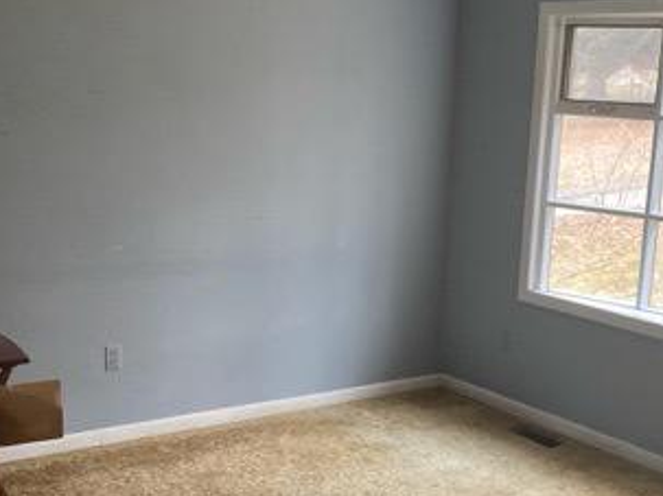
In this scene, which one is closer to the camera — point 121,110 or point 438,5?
point 121,110

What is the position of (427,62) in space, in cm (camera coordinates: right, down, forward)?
(49, -93, 525)

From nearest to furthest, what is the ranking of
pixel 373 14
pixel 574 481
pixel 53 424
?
pixel 53 424, pixel 574 481, pixel 373 14

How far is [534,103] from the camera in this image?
4909 millimetres

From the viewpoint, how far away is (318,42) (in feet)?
16.0

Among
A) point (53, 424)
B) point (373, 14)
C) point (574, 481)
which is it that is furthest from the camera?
point (373, 14)

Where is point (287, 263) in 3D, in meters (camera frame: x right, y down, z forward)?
(-0.20, 0.08, 4.95)

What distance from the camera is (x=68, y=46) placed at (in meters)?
4.25

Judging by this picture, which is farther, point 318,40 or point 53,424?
point 318,40

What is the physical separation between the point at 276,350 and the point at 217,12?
1.58 metres

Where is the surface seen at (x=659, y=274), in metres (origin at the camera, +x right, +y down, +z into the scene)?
(1.45, 0.11, 4.50)

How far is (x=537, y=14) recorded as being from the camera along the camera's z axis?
16.0 ft

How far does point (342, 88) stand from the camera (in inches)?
196

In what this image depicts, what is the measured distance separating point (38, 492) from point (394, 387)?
6.78 ft

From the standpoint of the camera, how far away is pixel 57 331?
436cm

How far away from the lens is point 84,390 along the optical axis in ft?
14.6

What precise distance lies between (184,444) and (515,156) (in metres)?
2.09

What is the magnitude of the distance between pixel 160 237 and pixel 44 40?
0.93 metres

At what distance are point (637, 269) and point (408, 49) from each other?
158 centimetres

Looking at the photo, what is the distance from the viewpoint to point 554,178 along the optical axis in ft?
16.2

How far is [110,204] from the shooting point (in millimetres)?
4418

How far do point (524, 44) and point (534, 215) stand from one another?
2.66ft

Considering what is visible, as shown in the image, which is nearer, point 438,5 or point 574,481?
point 574,481
